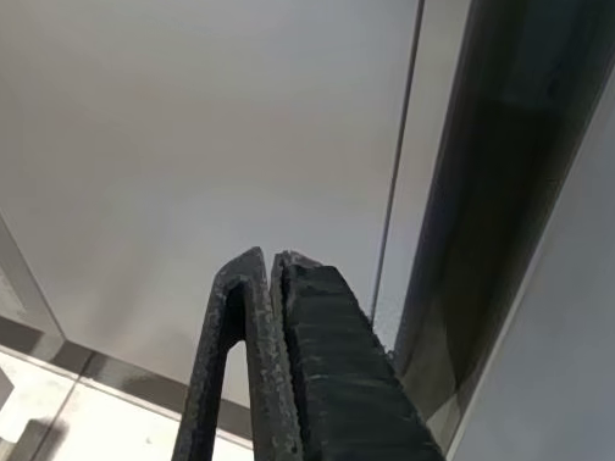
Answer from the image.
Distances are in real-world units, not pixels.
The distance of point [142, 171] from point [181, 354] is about two hundred fifty-five millimetres.
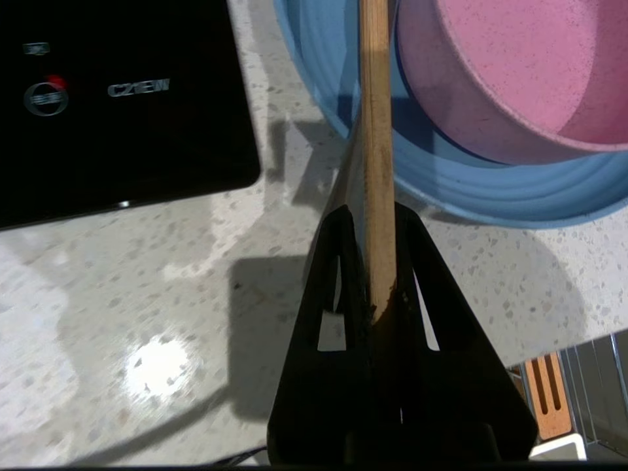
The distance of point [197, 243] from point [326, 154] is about sixty-five millimetres.
